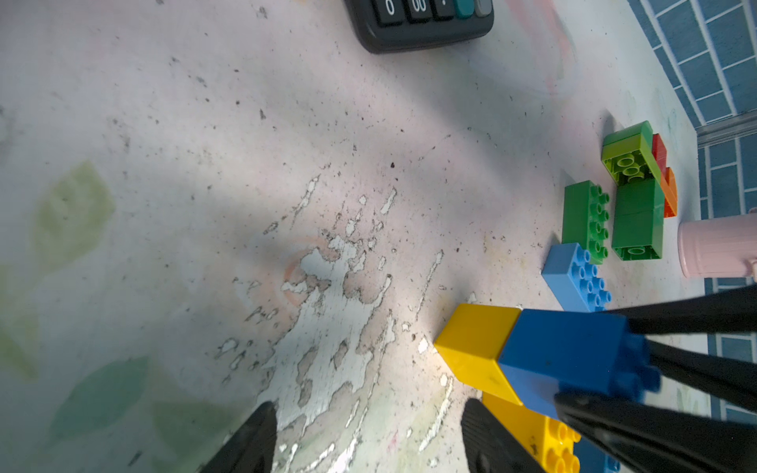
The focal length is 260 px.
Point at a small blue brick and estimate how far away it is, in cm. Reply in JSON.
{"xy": [569, 273], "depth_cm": 20.1}
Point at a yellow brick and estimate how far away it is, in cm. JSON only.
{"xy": [469, 343], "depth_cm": 13.5}
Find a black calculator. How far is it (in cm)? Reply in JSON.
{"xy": [395, 25], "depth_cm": 13.5}
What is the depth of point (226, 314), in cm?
10.0
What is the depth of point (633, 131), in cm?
28.0
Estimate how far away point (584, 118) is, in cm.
27.7
